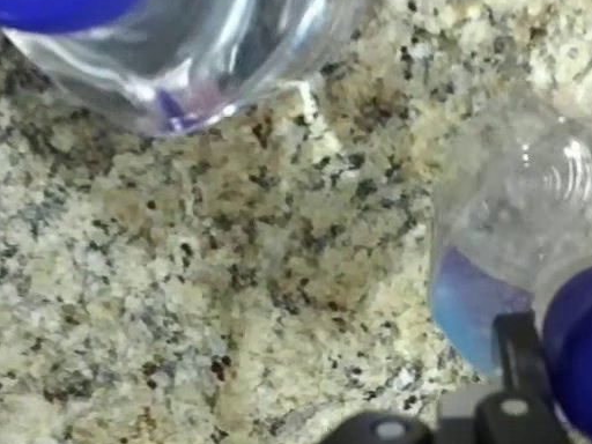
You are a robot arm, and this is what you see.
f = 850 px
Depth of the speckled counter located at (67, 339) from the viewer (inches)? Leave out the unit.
13.8
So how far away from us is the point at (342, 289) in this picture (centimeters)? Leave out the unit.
32.7
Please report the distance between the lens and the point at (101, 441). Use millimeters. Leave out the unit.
359
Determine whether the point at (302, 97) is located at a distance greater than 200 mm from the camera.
Yes.
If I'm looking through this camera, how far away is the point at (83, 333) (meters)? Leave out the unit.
0.349
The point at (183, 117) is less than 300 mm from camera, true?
Yes.
